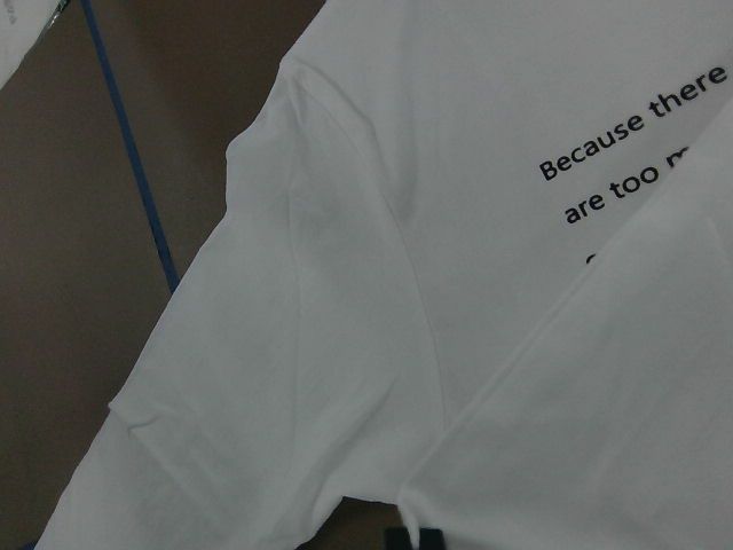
the spot at pixel (517, 488) range from camera (cm) = 19.7
lens-to-spot at pixel (283, 215) distance (cm) = 32.0
camera range to the spot at pixel (45, 369) (cm) = 43.5
depth margin the spot at pixel (186, 93) over the spot at pixel (517, 518) (cm) = 17.9
distance from camera to the spot at pixel (111, 529) (cm) = 37.9
